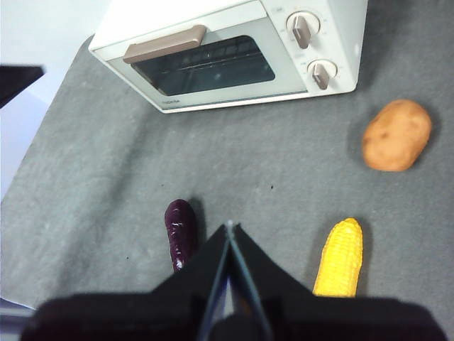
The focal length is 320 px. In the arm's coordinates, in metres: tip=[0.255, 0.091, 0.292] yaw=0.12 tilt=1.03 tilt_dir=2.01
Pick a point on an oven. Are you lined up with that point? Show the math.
Oven: pixel (228, 49)
Spot straight below the gripper: (351, 324)
Offset right in the picture ≈ -0.071 m
Offset up in the picture ≈ 0.318 m
Picture right, in the arm's axes = (cos(yaw), sin(yaw)) = (cos(0.12), sin(0.12)) = (0.993, 0.120)
Picture up, in the arm's axes = (-sin(yaw), cos(yaw)) = (-0.120, 0.993)
Move = offset right * picture right + offset up * picture up = -0.071 * (0.993, 0.120) + 0.318 * (-0.120, 0.993) = (-0.109, 0.307) m
New position = tip + move = (0.255, 0.091) + (-0.109, 0.307) = (0.146, 0.398) m
Length of the move = sqrt((-0.109)^2 + 0.307^2) = 0.326 m
Lined up (within 0.02 m)? 0.326 >= 0.02, so no
